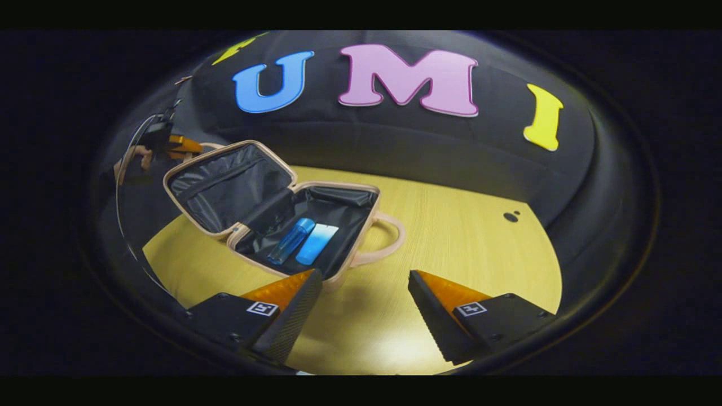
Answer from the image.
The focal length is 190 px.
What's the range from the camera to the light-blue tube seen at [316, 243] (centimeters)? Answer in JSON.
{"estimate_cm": 33.8}

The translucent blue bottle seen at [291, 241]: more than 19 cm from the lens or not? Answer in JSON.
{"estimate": true}

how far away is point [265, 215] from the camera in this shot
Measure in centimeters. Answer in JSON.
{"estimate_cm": 35.4}

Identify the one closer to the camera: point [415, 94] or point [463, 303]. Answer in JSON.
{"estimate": "point [463, 303]"}

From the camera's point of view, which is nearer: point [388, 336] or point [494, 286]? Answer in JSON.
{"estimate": "point [388, 336]"}

